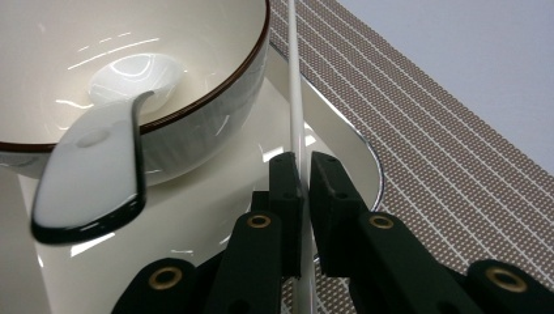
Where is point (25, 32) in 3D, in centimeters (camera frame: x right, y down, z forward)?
(-10.3, -5.1, 11.5)

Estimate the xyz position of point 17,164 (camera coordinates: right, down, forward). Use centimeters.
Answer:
(-7.0, 0.2, 7.5)

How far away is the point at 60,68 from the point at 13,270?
8.4 centimetres

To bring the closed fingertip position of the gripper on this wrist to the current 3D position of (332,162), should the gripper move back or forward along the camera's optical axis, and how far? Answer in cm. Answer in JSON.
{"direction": "back", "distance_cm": 2.0}

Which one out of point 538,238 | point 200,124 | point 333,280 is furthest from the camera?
point 538,238

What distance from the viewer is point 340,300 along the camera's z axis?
0.114 m

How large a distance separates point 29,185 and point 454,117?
0.225 m

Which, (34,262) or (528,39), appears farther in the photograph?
(528,39)

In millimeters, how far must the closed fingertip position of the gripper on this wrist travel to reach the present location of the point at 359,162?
36

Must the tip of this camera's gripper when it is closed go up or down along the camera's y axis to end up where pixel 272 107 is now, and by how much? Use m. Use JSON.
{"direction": "up", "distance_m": 0.035}

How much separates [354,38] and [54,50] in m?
0.174

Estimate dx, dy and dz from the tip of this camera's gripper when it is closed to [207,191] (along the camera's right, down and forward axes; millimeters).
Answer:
(-42, 9, 20)

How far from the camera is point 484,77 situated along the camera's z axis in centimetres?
18.7

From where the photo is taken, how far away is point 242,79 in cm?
8.5

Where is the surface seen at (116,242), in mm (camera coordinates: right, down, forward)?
(-68, 36, 119)

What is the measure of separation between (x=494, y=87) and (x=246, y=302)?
212 mm

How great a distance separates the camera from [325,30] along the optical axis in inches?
7.98

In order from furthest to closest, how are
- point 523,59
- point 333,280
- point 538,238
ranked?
point 523,59 → point 538,238 → point 333,280

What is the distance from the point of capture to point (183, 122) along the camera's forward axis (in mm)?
76

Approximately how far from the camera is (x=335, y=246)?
0.077m

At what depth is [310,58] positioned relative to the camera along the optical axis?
18.6 centimetres

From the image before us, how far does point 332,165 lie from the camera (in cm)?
9.2

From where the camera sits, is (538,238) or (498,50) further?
(498,50)

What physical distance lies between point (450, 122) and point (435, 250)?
79 millimetres

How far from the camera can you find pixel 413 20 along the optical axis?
216 mm

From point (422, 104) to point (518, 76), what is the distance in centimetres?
7.9

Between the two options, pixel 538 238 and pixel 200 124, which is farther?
pixel 538 238
